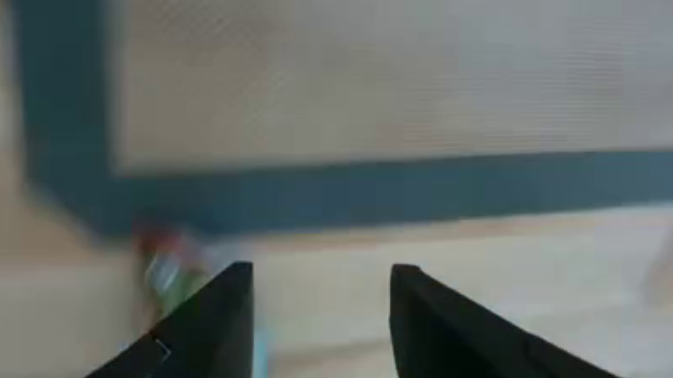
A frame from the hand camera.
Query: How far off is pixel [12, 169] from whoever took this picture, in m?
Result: Estimated at 0.140m.
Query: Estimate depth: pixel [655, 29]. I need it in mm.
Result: About 218mm.
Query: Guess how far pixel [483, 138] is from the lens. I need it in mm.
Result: About 206mm.
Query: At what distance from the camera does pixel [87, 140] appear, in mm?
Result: About 146mm from the camera.
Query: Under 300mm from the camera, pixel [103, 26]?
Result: yep
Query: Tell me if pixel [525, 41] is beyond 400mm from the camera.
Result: nope
